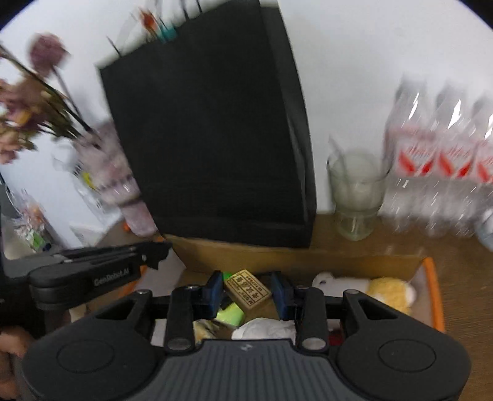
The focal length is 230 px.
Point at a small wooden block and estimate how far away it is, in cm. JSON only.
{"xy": [248, 288], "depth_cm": 12.9}
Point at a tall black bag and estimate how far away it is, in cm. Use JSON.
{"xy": [216, 139], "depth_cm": 23.4}
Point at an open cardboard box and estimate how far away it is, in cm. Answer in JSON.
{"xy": [296, 256], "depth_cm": 24.1}
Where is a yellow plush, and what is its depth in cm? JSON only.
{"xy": [391, 291], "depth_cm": 17.8}
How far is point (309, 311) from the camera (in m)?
0.076
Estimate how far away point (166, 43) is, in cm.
17.8
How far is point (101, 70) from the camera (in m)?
0.211
